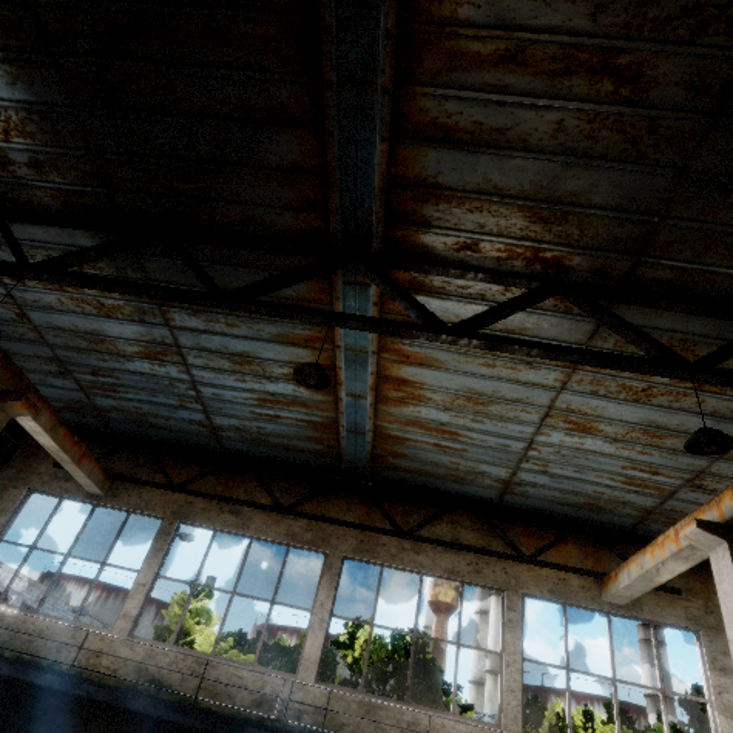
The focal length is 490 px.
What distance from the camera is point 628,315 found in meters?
7.09

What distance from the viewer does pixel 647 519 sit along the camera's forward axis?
36.9 feet

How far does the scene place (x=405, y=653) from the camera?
21891 mm

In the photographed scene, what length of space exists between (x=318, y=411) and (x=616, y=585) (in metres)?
7.27

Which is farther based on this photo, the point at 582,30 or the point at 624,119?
the point at 624,119

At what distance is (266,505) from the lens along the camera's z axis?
39.3 ft

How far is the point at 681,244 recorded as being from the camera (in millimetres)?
6136

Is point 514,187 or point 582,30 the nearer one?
point 582,30

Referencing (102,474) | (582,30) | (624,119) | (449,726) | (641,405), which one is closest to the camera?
(582,30)

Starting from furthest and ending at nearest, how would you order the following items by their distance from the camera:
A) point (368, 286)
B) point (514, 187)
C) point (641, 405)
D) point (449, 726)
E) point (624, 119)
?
point (449, 726), point (641, 405), point (368, 286), point (514, 187), point (624, 119)

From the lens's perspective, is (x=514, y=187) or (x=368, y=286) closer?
(x=514, y=187)

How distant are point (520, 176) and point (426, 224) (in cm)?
130

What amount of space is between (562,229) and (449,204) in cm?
144

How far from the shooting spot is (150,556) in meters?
11.2

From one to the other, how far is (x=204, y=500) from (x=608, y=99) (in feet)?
36.9

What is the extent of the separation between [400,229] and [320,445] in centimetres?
648

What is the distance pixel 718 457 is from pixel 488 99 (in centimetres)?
770

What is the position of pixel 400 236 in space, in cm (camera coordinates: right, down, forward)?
(46, -177, 690)

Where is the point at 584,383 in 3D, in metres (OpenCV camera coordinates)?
(3.62, 0.30, 8.33)

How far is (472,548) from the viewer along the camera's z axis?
11.4m

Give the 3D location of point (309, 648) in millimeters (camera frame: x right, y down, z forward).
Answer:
(-1201, 5927, 10075)

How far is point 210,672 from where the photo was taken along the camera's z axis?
9.75m

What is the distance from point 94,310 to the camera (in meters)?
9.33
